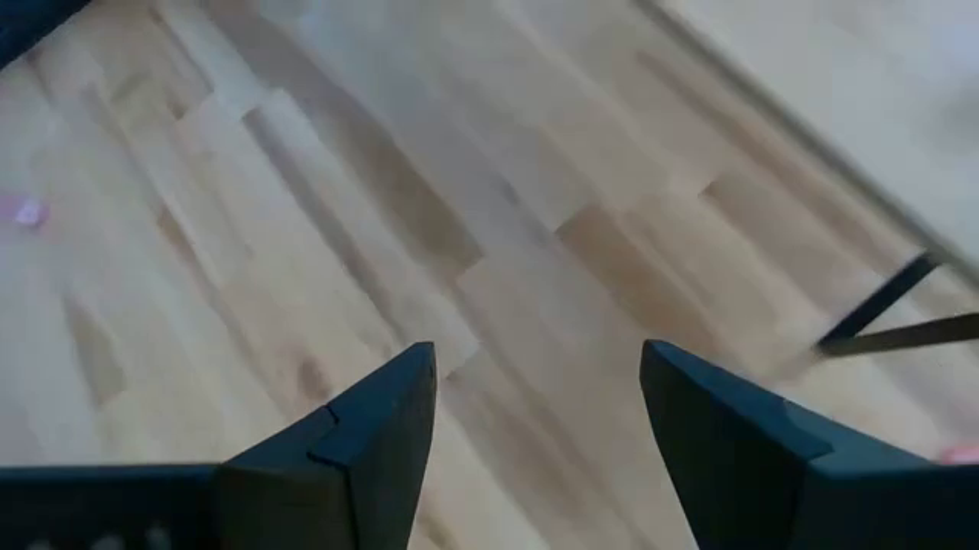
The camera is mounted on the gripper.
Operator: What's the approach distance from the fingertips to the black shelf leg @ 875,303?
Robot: 18.7 centimetres.
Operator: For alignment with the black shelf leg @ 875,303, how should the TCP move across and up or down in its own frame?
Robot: Right 22.5 centimetres / down 6.9 centimetres.
